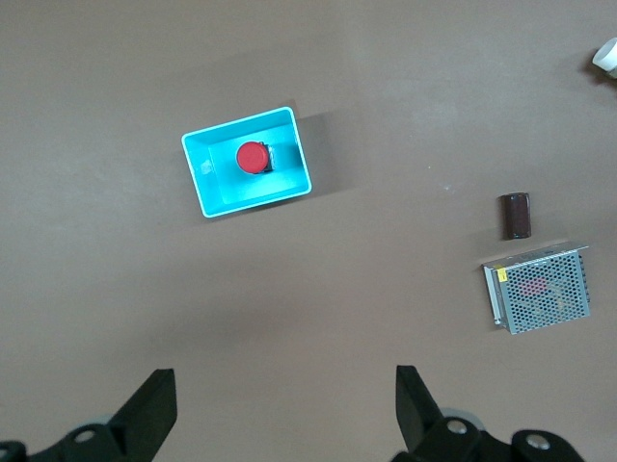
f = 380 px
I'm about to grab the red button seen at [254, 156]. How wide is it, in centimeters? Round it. About 4 centimeters.
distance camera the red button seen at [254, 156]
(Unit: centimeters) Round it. About 45 centimeters.
